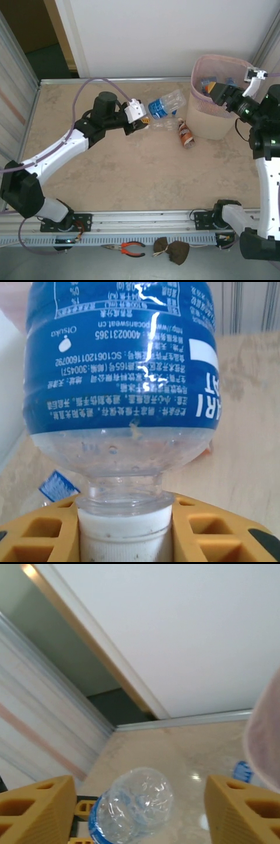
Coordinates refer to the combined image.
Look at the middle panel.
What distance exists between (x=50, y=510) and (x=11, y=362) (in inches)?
25.39

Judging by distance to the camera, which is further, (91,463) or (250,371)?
(250,371)

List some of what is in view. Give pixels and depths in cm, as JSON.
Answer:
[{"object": "bottle", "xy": [119, 369], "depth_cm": 5.6}]

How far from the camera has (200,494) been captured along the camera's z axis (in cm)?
34.8

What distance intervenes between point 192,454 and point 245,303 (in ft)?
2.082

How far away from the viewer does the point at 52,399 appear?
0.196 ft

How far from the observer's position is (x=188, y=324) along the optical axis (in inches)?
2.54

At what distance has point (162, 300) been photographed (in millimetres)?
61

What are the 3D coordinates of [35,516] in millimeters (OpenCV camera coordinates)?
(-33, 30, 70)

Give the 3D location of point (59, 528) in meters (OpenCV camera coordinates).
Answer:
(-0.025, 0.033, 0.069)

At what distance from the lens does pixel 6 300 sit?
240mm

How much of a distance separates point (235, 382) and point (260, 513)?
0.258 m

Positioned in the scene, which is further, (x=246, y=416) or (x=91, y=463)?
(x=246, y=416)

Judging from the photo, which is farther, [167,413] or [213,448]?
[213,448]

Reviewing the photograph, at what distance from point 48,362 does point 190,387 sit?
40 millimetres

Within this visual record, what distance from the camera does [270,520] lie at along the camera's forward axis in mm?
306

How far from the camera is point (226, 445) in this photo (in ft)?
1.274

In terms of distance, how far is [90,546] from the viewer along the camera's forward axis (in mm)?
64
